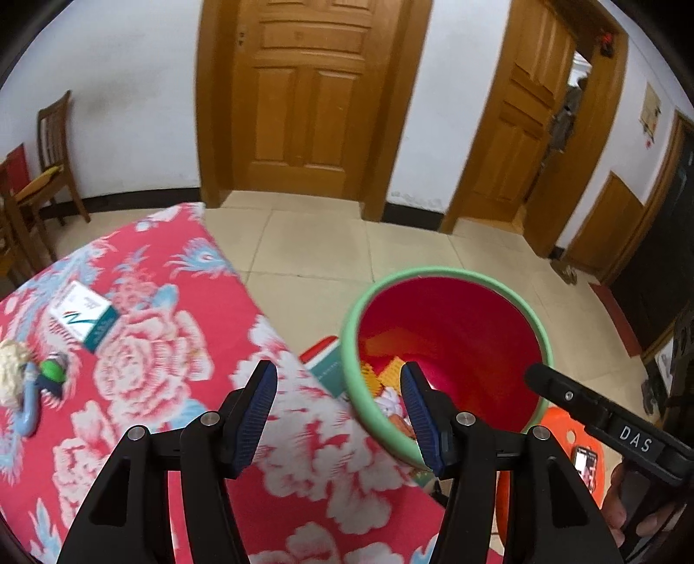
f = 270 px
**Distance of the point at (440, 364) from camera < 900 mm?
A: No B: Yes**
B

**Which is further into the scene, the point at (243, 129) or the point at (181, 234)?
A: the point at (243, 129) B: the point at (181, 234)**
A

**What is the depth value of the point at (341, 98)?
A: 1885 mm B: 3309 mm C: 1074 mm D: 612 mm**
C

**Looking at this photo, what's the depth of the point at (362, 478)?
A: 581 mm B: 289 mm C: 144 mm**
C

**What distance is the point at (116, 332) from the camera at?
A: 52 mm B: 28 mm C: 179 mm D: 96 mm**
C

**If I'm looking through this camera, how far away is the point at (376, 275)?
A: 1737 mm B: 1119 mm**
B

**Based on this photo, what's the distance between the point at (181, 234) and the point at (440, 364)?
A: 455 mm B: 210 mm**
A

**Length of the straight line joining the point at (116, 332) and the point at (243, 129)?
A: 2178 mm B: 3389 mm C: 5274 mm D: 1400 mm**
D

